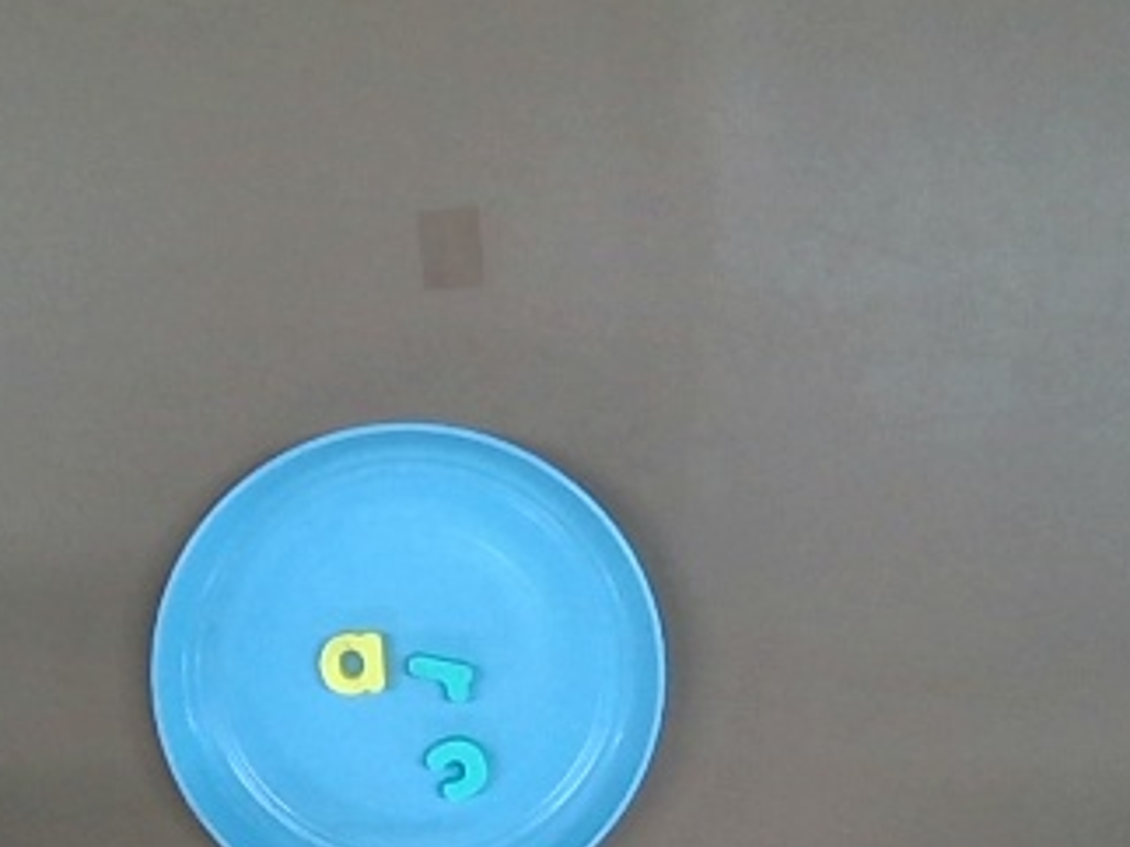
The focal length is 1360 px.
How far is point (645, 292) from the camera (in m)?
0.528
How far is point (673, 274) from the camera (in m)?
0.527
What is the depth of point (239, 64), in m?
0.509
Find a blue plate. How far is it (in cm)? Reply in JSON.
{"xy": [404, 642], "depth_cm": 54.2}
